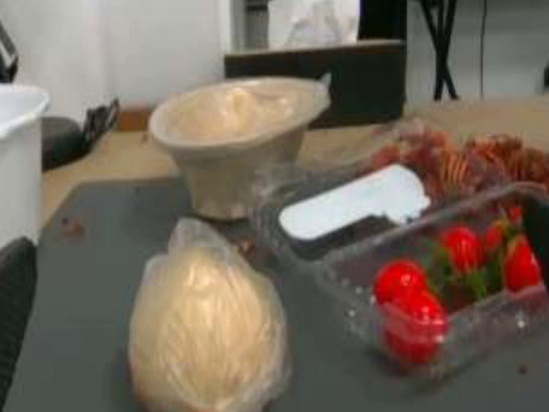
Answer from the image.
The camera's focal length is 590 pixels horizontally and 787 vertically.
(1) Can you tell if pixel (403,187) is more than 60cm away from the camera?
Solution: no
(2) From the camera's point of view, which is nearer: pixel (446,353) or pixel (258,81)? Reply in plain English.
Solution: That would be pixel (446,353).
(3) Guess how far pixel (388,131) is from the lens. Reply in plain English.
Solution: Its depth is about 50.8cm.
